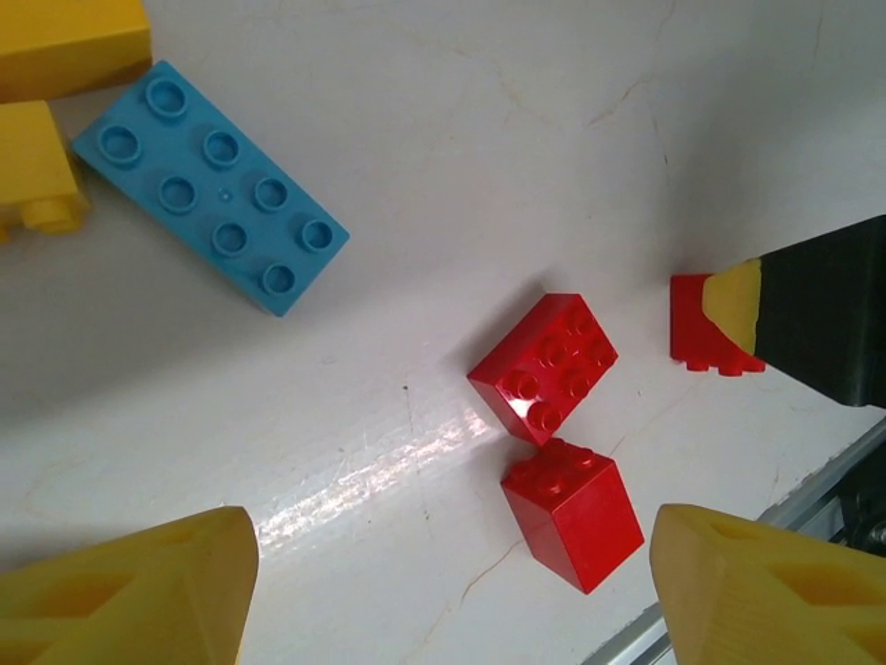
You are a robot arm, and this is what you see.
1. Tell me if the blue brick seen at (161, 144) is on the left or right side of the fingertips as seen in the image.
left
2. Moving the yellow lego seen at (62, 47) toward the yellow brick seen at (44, 200): up or down, as seen in the picture?
down
3. Would the yellow brick seen at (44, 200) need to travel left to come in line with the gripper, which stays still? Return a boolean.
false
4. For the gripper to distance itself from the yellow lego seen at (62, 47), does it need to move left or right?
right
